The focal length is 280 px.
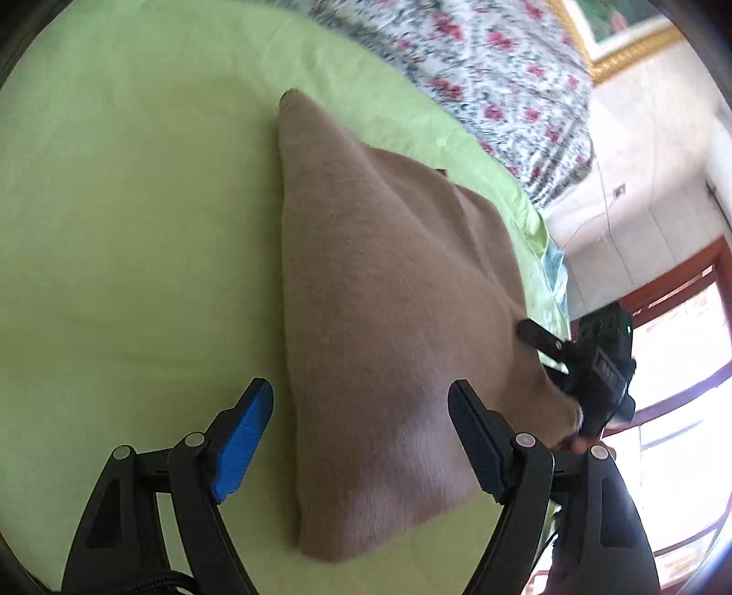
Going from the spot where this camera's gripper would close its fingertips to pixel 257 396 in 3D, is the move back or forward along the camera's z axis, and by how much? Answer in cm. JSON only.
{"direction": "back", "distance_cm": 3.6}

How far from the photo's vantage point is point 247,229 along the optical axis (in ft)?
0.52

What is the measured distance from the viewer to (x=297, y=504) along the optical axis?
4.52 inches

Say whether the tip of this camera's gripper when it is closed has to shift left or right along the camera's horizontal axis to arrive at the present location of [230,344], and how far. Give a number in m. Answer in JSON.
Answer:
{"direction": "left", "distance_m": 0.066}

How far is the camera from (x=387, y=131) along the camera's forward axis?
0.923 feet

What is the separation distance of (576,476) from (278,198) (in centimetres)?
21.7

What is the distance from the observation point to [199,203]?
0.459ft

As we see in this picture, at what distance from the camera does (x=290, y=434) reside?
13.0cm

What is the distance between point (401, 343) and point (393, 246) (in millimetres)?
51

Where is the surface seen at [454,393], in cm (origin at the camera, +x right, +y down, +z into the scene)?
(3.7, 3.6, 10.6)

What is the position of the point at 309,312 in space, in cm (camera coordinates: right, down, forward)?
(-2.5, 0.4, 13.2)

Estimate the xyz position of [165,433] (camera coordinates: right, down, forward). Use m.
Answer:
(-0.086, 0.056, 0.090)

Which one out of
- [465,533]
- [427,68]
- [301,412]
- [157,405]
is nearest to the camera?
[157,405]

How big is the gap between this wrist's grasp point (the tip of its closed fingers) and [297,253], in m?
0.07

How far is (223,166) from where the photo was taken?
15.7cm

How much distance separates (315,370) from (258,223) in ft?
0.33

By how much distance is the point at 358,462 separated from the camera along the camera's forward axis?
4.31 inches

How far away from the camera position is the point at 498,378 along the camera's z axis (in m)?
0.19

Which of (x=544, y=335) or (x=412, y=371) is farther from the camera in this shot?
(x=544, y=335)

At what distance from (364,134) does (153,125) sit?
0.21 m

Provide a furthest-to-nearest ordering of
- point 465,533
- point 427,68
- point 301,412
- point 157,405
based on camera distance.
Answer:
point 427,68 → point 465,533 → point 301,412 → point 157,405

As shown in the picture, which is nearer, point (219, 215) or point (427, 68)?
point (219, 215)

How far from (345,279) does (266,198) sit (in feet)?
0.31

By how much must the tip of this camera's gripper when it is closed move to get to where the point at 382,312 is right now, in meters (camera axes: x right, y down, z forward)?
(0.009, -0.031, 0.002)

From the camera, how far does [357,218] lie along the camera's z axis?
0.14 meters

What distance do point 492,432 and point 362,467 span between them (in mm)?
61
